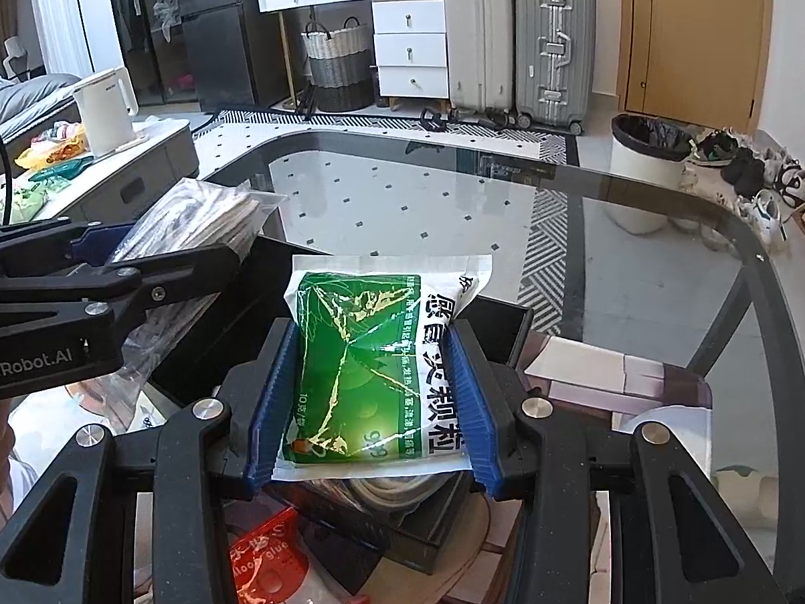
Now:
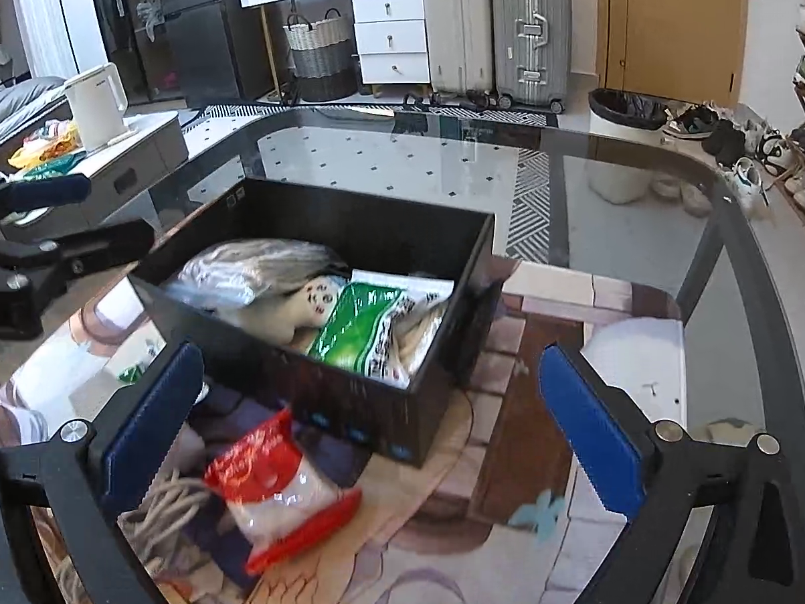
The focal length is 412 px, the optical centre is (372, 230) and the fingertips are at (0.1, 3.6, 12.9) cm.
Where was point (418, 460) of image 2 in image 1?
[431, 571]
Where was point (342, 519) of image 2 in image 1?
out of view
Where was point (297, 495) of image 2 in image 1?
[302, 603]
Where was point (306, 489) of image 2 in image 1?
[311, 597]
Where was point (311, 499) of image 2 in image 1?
out of view
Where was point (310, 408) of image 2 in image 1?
[317, 516]
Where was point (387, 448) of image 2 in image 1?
[396, 558]
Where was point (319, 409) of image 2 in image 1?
[326, 519]
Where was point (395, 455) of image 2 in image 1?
[404, 563]
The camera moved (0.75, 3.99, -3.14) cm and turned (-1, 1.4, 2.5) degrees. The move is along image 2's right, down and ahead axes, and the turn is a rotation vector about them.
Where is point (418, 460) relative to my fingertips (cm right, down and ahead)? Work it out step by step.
In image 1: (431, 571)
Lens distortion: too large to triangulate
Depth by eye ≈ 16.6 cm
Right of the camera ≈ 2.1 cm
Down from the camera ≈ 10.5 cm
From the fingertips = (right, down, depth) - fingertips = (2.1, 10.5, 16.6) - (0.1, 3.6, 12.9) = (2.0, 6.9, 3.7) cm
If I closed now, would that point be between the fingertips? no
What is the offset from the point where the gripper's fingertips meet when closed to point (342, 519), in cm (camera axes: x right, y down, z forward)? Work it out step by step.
In image 1: out of view, so can't triangulate
Depth by eye ≈ 14.9 cm
Right of the camera ≈ -1.3 cm
Down from the camera ≈ 12.8 cm
From the fingertips = (right, down, depth) - fingertips = (-1.3, 12.8, 14.9) - (0.1, 3.6, 12.9) = (-1.4, 9.2, 2.0) cm
If I closed now, would that point be between the fingertips? no
